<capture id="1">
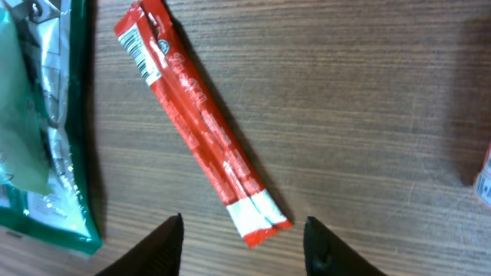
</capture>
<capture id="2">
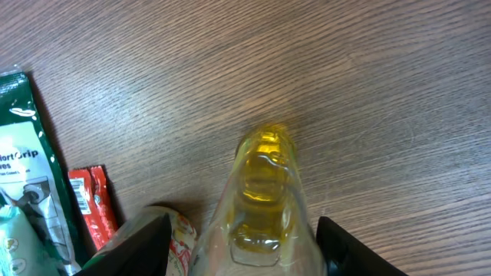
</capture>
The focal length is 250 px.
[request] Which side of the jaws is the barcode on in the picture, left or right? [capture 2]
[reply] Left
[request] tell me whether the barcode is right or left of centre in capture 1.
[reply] Left
